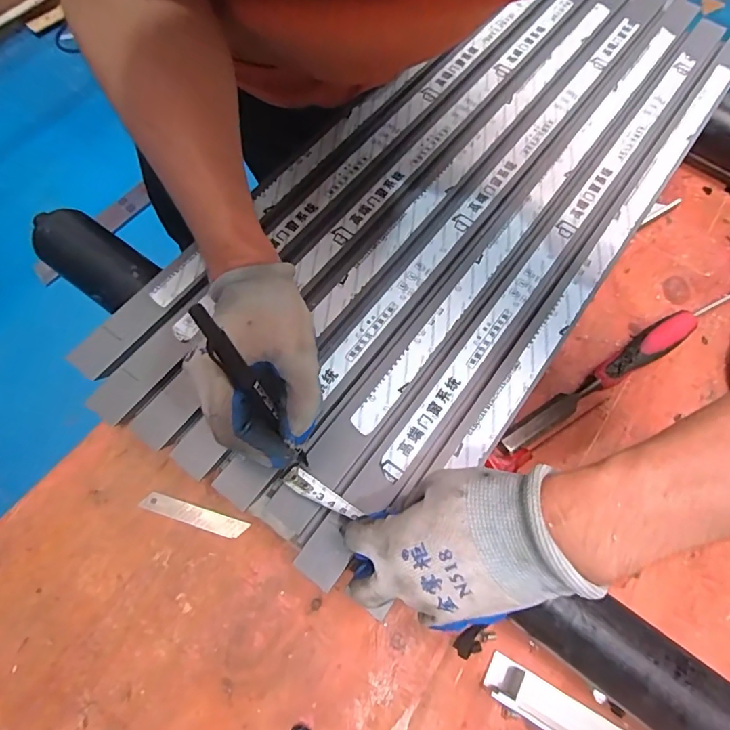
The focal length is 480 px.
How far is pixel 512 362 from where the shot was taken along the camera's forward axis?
41.9 cm

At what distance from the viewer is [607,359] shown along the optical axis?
1.701ft

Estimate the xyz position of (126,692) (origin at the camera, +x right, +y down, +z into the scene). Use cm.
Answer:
(-19.0, 26.1, 38.5)

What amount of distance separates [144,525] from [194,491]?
0.05 metres

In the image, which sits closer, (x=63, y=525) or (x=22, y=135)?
(x=63, y=525)

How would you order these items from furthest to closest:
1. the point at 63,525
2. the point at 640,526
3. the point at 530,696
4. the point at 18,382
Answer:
1. the point at 18,382
2. the point at 63,525
3. the point at 530,696
4. the point at 640,526

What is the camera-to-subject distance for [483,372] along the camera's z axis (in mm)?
414

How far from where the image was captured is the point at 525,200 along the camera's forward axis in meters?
0.48

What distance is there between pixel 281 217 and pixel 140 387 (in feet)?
0.66

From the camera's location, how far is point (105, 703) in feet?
1.25

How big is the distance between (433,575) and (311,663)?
0.651ft

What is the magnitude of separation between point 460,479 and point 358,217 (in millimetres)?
285

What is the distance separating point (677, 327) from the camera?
502 millimetres

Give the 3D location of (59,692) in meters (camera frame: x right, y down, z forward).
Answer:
(-0.242, 0.259, 0.382)

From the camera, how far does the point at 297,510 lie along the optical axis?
1.208ft

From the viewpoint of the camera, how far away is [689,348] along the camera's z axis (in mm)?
529

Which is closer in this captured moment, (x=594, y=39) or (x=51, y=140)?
(x=594, y=39)

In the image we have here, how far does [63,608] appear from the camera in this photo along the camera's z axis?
408mm

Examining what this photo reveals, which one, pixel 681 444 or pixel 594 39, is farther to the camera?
pixel 594 39

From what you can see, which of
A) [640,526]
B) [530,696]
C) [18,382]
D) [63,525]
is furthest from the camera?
[18,382]

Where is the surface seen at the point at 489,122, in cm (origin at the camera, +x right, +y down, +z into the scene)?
(13.3, -25.9, 51.6)

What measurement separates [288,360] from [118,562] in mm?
264

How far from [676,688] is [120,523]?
1.515ft
